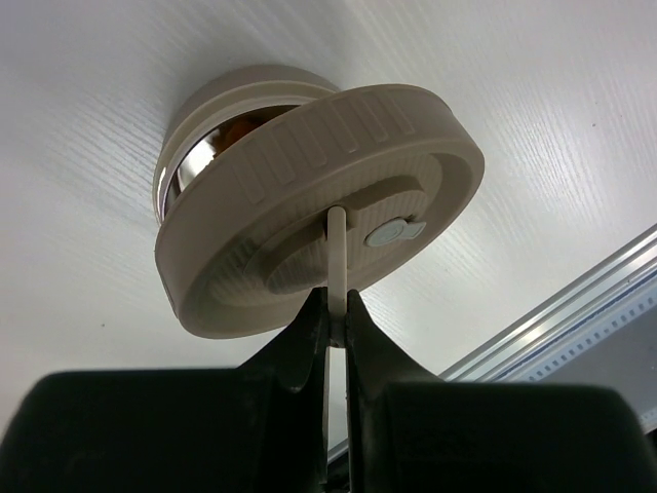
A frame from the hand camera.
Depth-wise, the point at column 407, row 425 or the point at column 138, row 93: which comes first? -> the point at column 407, row 425
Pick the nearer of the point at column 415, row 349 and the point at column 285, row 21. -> the point at column 285, row 21
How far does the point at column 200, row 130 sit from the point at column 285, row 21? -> 67 millimetres
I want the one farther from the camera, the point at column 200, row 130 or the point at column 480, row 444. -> the point at column 200, row 130
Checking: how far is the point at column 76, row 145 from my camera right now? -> 191 millimetres
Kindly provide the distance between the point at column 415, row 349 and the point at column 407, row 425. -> 365 millimetres
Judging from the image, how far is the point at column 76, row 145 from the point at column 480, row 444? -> 220 millimetres
